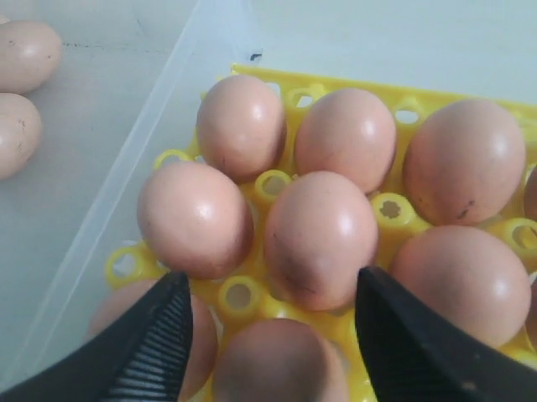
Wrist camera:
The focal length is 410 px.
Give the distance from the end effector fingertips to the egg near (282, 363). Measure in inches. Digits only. 0.7
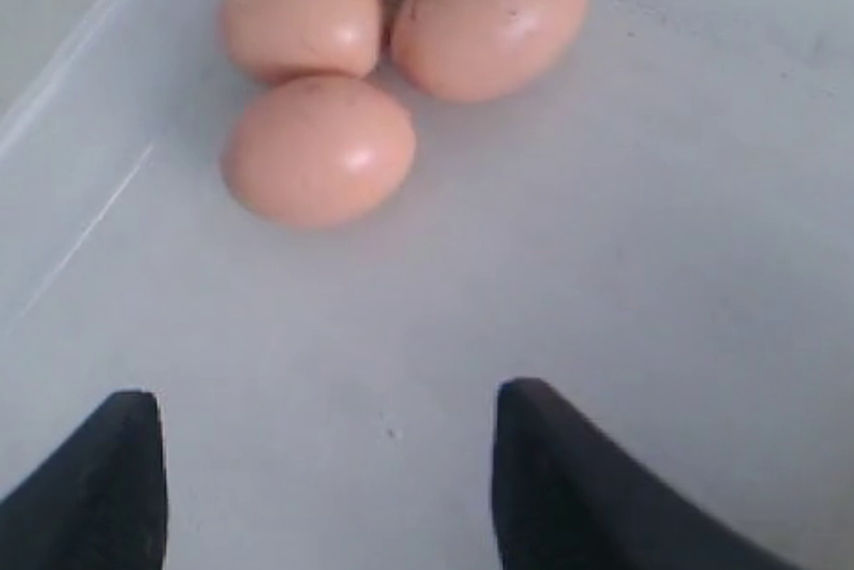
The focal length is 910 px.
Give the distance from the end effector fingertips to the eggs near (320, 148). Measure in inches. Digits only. 5.5
